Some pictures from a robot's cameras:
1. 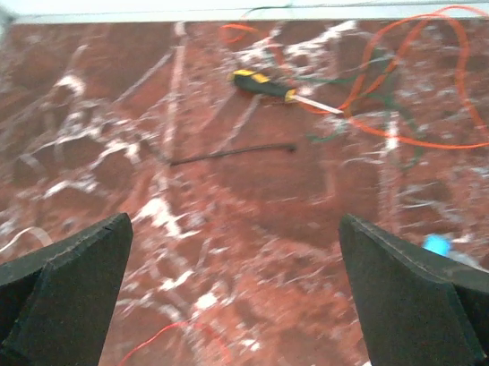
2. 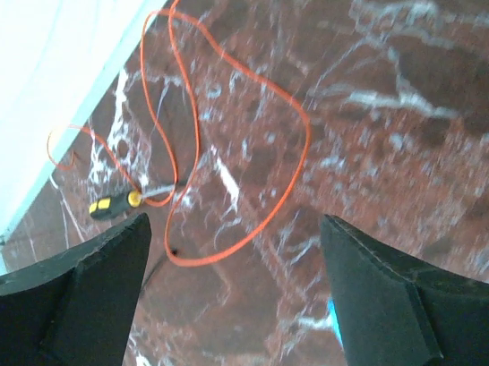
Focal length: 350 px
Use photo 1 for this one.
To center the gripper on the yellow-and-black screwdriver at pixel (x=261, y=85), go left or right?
Looks like right.
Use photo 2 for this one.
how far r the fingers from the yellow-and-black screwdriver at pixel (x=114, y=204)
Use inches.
Estimated at 10 in.
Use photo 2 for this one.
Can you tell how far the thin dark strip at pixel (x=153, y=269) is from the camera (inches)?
Roughly 14 in from the viewpoint.
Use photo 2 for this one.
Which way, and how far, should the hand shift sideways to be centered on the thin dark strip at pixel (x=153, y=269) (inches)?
3 in to the left, roughly.
